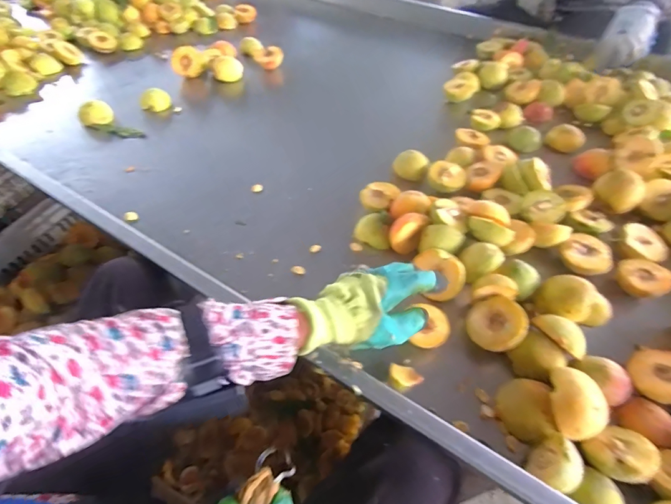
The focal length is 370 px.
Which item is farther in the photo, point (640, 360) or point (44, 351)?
point (640, 360)

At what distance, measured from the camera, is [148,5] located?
103.1 cm

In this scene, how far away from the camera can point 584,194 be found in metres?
0.591

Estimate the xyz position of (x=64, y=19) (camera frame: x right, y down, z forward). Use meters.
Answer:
(-0.743, -0.637, 1.019)

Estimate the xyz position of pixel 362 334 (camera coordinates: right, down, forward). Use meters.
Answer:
(0.025, 0.079, 0.356)

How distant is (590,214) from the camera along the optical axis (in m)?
0.579

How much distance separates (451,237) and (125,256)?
70.6 cm

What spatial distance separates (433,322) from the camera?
459 mm

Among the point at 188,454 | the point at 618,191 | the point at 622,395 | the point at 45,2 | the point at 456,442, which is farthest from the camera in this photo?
the point at 45,2

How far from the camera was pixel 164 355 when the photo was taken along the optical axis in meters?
0.289

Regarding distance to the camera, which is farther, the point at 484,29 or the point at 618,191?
the point at 484,29

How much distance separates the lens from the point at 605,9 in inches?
42.69

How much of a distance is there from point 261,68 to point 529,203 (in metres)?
0.725

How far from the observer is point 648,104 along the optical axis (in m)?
0.724

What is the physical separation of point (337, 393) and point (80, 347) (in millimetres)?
434

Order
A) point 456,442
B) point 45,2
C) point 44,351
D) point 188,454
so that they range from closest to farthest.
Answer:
point 44,351, point 456,442, point 188,454, point 45,2

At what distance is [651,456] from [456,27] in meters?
1.198

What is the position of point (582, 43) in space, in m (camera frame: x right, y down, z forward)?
(0.642, -0.541, 0.967)

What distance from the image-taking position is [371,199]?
594mm

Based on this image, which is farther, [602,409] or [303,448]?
[303,448]

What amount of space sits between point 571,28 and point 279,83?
0.917 metres

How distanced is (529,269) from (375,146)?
70.6cm

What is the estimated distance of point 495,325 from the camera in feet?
1.467
